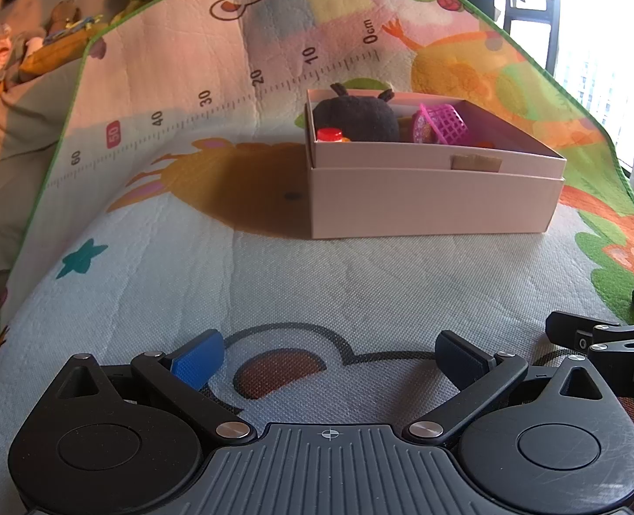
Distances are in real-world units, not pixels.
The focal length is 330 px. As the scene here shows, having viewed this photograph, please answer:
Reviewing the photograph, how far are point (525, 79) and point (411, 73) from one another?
0.620 ft

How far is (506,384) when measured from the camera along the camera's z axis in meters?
0.07

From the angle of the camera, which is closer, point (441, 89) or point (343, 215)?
point (343, 215)

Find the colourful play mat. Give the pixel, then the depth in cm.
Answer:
(197, 238), 21.2 cm

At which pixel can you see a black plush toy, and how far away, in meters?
(357,118), 0.273 meters

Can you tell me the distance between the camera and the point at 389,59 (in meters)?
0.42

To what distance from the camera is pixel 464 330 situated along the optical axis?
0.16 meters

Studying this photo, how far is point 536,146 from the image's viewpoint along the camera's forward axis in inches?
8.50

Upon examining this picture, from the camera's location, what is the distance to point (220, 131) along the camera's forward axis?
1.369 ft

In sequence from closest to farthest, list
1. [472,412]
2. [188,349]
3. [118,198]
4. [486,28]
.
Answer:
[472,412]
[188,349]
[118,198]
[486,28]

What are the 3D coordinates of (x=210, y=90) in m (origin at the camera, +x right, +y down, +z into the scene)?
(-0.188, -0.289, 0.496)

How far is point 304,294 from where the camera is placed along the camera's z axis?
0.591 feet

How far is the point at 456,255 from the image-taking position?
0.20 m

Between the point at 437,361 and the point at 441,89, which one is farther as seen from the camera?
the point at 441,89

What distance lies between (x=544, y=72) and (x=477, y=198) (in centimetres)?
39.9

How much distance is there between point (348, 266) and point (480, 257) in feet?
0.30

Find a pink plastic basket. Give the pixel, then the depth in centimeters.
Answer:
[444,124], 28.9 centimeters

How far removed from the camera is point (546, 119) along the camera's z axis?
0.37m

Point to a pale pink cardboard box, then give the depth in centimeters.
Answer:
(433,203), 20.2 centimeters

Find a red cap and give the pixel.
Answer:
(329, 134)

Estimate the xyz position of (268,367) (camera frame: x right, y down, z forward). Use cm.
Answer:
(-2.3, 5.0, 14.3)

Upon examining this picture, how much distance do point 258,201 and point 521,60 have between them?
471 mm
